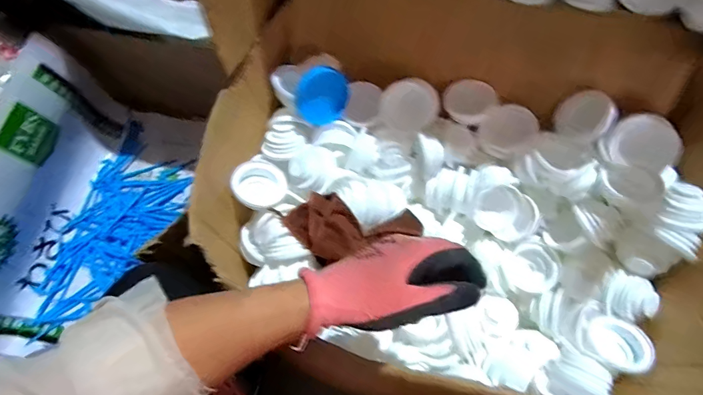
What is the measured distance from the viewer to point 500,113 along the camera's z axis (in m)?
0.566

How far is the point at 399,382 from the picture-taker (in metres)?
0.377

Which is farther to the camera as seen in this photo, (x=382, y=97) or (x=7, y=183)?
(x=7, y=183)

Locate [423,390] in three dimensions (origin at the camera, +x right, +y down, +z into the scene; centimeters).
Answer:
(7.0, 18.7, 37.7)

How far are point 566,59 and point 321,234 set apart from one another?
1.519ft

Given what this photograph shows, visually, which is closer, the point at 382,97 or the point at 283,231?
the point at 283,231

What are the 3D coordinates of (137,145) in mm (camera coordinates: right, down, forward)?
(-475, -116, 863)

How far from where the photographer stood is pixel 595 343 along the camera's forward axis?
52.6 centimetres

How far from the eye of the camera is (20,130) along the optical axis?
67.2 centimetres

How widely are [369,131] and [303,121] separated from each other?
0.100 metres

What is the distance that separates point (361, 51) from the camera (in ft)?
1.991

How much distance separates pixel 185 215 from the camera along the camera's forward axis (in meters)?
0.418

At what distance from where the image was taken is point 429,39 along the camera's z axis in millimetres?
619

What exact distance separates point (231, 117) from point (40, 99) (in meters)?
0.460

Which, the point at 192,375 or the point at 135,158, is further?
the point at 135,158

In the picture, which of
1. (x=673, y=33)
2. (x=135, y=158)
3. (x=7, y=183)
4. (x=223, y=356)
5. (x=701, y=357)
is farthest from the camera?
(x=135, y=158)

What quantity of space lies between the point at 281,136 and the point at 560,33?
45.2 cm

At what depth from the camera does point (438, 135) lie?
0.589 meters

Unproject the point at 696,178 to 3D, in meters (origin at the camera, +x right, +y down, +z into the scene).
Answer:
(0.445, -0.024, 0.500)

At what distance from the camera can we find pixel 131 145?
861 mm

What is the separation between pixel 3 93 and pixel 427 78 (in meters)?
0.705

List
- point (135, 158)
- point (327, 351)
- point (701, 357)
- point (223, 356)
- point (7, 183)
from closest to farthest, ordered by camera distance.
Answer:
point (223, 356)
point (327, 351)
point (701, 357)
point (7, 183)
point (135, 158)

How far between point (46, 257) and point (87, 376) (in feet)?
2.138
